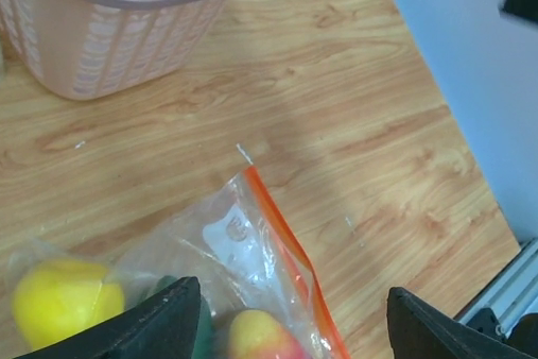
If you numbered the yellow fruit near (62,296) and the orange zip strip from left to right, which would get number 1: the yellow fruit near (62,296) or the orange zip strip?
Answer: The yellow fruit
With zero at the image's left edge, would a horizontal ruler reading at the yellow fruit near (62,296) exceed one at the orange zip strip?
Answer: No
